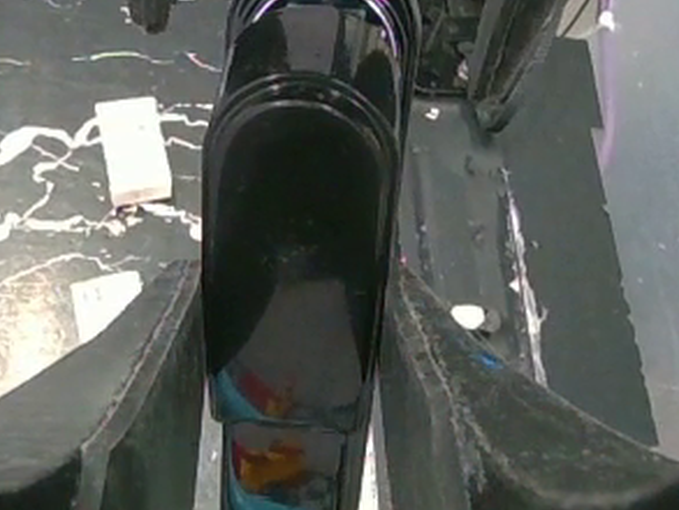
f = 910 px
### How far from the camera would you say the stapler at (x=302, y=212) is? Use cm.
It's 12.4 cm away.

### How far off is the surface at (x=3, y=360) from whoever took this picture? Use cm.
Somewhere near 40.8 cm.

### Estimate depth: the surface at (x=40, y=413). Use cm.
Roughly 8.3 cm from the viewpoint.

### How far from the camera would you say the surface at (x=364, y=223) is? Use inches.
Somewhere near 4.9 in.

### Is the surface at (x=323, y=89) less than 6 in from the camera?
Yes

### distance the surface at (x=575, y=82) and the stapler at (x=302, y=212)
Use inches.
Approximately 17.5 in.

